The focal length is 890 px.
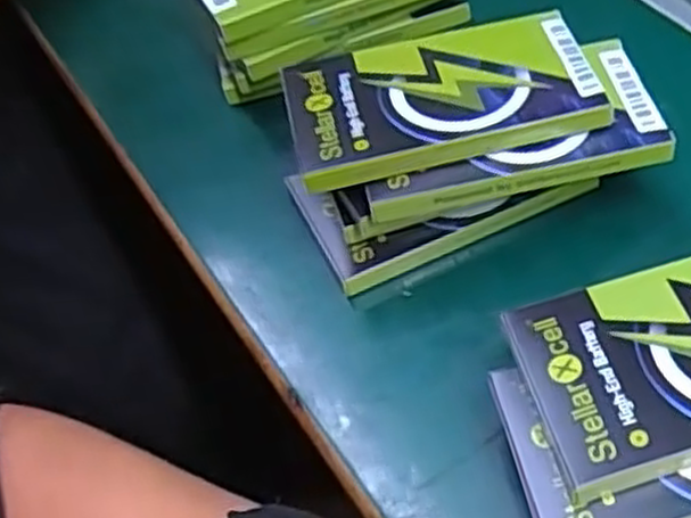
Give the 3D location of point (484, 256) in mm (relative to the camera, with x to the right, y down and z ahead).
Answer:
(66, -1, 414)

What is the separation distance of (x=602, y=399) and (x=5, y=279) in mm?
504

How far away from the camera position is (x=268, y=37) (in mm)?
471

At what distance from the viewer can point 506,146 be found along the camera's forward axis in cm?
37.8

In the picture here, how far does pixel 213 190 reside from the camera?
19.24 inches

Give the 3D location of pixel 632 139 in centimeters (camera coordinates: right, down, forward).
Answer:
(12.6, -5.2, 37.5)

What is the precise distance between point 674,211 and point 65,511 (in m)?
0.293

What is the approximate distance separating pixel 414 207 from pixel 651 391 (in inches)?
5.21

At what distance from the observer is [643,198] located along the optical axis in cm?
41.8

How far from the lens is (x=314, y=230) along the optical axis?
42.5 centimetres

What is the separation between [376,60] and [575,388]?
0.189 metres

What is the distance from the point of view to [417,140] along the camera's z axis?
0.374 metres

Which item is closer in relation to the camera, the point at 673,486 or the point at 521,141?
the point at 673,486

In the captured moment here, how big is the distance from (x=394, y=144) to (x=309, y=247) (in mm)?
94

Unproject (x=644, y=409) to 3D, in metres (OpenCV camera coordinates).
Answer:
(0.102, 0.051, 0.288)

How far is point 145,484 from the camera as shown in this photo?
35.6cm

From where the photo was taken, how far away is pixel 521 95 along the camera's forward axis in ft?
1.250

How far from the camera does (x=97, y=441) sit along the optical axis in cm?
37.8

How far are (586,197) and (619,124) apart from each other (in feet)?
0.163
